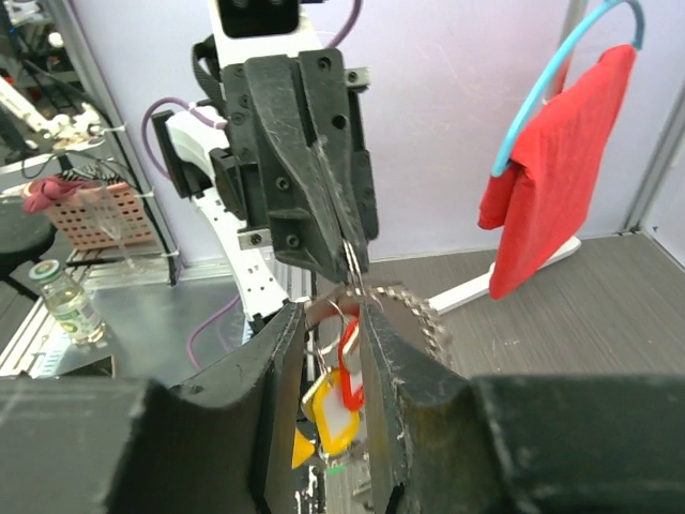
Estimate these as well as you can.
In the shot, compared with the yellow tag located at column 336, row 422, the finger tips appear higher.
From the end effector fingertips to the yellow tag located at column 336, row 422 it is 42 millimeters.
